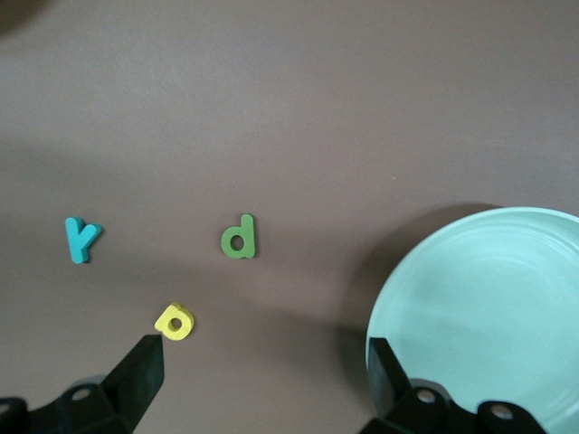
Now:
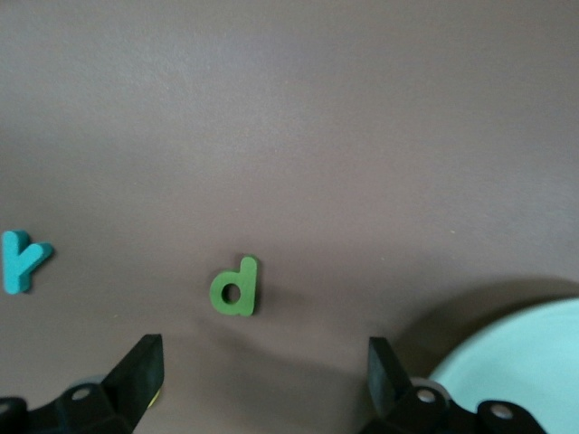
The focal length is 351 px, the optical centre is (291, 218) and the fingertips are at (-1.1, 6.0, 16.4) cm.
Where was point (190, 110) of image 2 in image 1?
[189, 112]
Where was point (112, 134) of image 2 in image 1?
[134, 136]
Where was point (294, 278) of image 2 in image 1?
[281, 227]
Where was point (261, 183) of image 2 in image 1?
[249, 159]
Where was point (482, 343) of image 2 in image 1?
[413, 257]
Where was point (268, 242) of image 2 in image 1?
[259, 202]
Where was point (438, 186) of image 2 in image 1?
[379, 145]
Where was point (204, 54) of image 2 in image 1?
[194, 68]
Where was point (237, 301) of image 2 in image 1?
[242, 247]
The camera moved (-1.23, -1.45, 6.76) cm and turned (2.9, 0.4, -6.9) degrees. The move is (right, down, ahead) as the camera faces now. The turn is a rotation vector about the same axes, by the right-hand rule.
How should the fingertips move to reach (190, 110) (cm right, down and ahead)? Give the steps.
In image 1: (189, 112)
Lens distortion: small
Without the rotation = (189, 112) rotated by (-2.9, -0.4, 6.9) degrees = (200, 119)
Disparity in x = 200 - 190 = 10 px
Pixels from centre = 200 - 291 = -91 px
Depth = (focal length · move right - pixels from centre · move ahead) / disparity = (351 · (-1.23) - (-91) · 6.76) / 10 = (-431.73 - (-615.16)) / 10 = 183.43 / 10 = 18.3 cm
Right of the camera = (x - centre x) · depth / focal length = (190 - 291) · 18.3 / 351 = -5.3 cm
Down from the camera = (y - centre y) · depth / focal length = (110 - 218) · 18.3 / 351 = -5.6 cm
Offset = (right, down, depth) - fingertips = (-5.3, -5.6, 18.3) - (-1.1, 6.0, 16.4) = (-4.2, -11.6, 1.9) cm
Between the fingers? no
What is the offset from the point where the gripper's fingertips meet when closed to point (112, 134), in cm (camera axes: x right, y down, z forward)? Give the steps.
In image 1: (134, 136)
Lens distortion: small
Without the rotation = (134, 136) rotated by (-2.9, -0.4, 6.9) degrees = (143, 136)
Disparity in x = 143 - 112 = 31 px
Pixels from centre = 143 - 291 = -148 px
Depth = (focal length · move right - pixels from centre · move ahead) / disparity = (351 · (-1.23) - (-148) · 6.76) / 31 = (-431.73 - (-1000.48)) / 31 = 568.75 / 31 = 18.3 cm
Right of the camera = (x - centre x) · depth / focal length = (112 - 291) · 18.3 / 351 = -9.3 cm
Down from the camera = (y - centre y) · depth / focal length = (134 - 218) · 18.3 / 351 = -4.4 cm
Offset = (right, down, depth) - fingertips = (-9.3, -4.4, 18.3) - (-1.1, 6.0, 16.4) = (-8.2, -10.4, 1.9) cm
Between the fingers? no
